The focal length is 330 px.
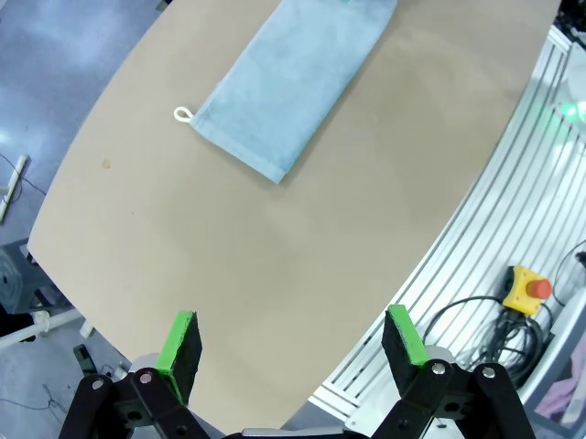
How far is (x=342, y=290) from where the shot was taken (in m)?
0.462

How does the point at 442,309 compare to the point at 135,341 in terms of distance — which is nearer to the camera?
the point at 135,341

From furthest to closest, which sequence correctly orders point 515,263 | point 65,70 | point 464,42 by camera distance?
point 65,70, point 515,263, point 464,42

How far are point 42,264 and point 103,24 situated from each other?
1.650 metres

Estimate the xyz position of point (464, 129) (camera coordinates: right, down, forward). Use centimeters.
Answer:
(25.9, -14.4, 43.9)

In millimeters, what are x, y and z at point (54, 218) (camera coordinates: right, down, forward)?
(-448, -14, 515)

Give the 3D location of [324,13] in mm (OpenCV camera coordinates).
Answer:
(52, -340, 455)

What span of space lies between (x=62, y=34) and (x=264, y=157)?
2061 mm

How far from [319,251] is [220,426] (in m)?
0.346

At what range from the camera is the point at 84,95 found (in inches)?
57.25

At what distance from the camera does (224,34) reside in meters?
0.474

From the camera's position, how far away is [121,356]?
1.476 meters

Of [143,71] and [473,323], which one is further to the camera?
[473,323]

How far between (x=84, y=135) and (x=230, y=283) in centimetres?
37.7

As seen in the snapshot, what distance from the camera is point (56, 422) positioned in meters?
1.561

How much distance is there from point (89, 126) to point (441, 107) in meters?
0.593

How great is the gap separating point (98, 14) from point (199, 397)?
2.075 m

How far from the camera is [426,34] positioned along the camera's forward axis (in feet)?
1.445

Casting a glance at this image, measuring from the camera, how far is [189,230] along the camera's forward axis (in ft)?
1.591

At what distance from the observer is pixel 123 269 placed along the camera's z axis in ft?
1.637

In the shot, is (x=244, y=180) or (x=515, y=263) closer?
(x=244, y=180)

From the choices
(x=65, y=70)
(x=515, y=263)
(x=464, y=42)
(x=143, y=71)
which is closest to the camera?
(x=464, y=42)

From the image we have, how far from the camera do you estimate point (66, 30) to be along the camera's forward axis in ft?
4.842
